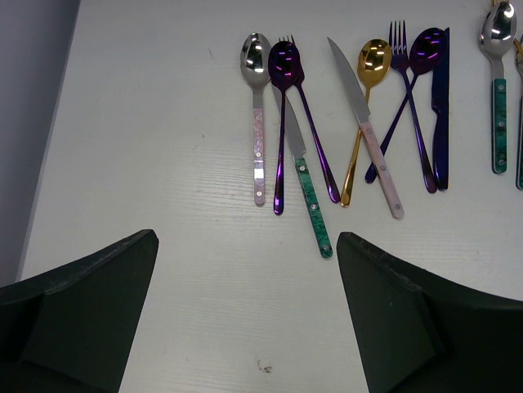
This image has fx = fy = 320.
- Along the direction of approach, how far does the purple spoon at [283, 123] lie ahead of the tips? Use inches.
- approximately 9.1 in
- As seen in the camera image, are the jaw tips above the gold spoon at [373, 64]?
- no
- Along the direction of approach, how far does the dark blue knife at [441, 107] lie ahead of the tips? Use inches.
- approximately 9.5 in
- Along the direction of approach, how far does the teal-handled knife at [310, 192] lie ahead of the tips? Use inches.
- approximately 6.0 in
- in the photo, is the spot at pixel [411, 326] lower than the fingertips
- yes
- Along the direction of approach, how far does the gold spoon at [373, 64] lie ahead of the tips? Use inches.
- approximately 11.0 in
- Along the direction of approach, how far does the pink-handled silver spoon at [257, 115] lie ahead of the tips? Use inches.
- approximately 9.5 in
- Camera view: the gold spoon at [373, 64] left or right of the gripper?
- right
